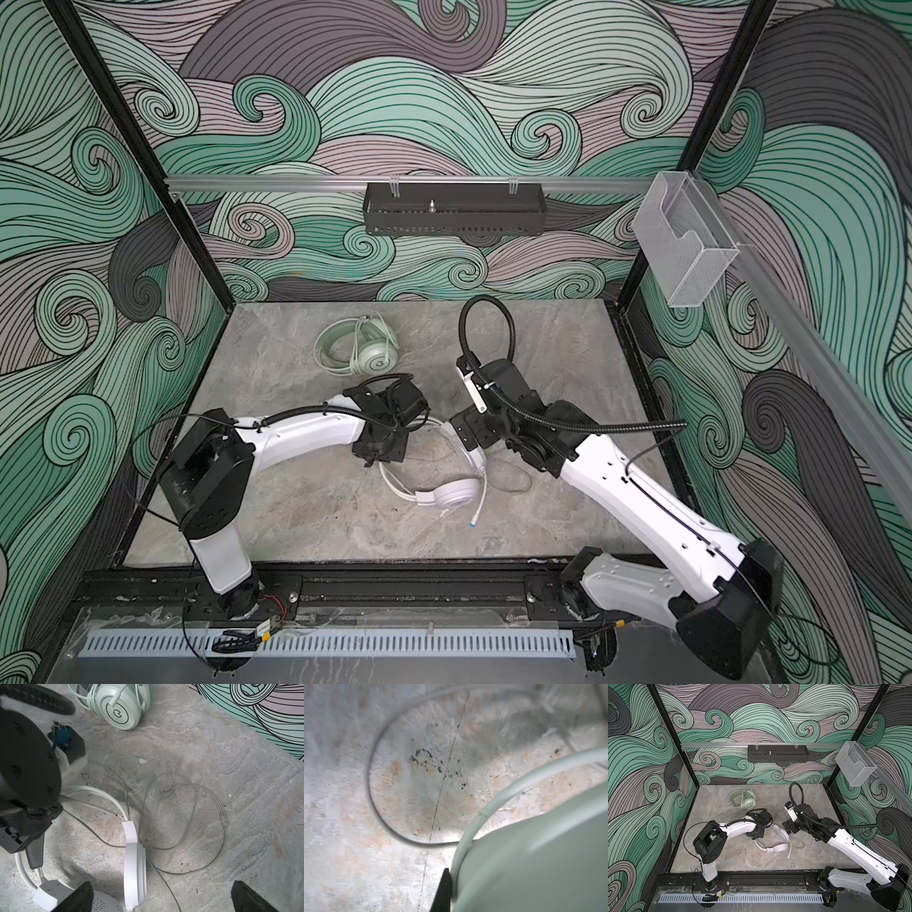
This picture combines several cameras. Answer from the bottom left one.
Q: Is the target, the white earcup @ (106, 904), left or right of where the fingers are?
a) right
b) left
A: b) left
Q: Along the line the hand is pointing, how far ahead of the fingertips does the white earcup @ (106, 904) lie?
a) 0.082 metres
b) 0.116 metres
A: a) 0.082 metres
